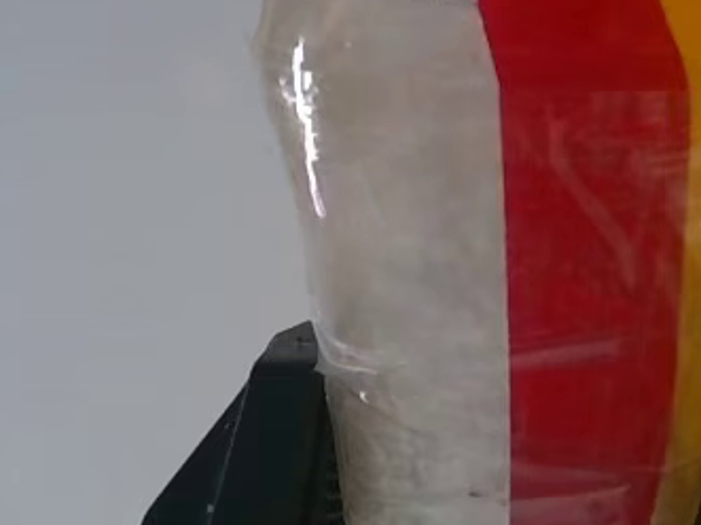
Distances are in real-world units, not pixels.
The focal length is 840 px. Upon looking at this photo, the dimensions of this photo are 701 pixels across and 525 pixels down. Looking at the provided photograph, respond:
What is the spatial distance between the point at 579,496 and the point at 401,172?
0.103 feet

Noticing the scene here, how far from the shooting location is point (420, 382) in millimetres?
67

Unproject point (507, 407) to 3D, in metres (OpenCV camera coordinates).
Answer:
(0.013, 0.011, 0.065)

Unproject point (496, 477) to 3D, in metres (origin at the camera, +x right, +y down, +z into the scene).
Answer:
(0.012, 0.018, 0.069)

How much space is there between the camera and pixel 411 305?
65 mm

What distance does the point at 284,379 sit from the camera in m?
0.076

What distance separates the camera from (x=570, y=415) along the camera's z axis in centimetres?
6.5

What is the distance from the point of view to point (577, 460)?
0.067m

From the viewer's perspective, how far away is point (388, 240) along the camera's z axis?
0.208 ft

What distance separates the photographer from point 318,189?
65 millimetres

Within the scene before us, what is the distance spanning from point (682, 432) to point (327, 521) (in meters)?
0.030

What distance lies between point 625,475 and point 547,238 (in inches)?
0.90

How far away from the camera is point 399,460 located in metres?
0.072

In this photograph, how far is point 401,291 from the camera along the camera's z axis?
6.5 cm

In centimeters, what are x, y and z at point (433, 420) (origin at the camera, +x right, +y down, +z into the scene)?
(0.7, 1.3, 6.8)

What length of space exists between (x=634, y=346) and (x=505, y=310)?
0.010 metres

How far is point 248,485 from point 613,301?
1.23 inches
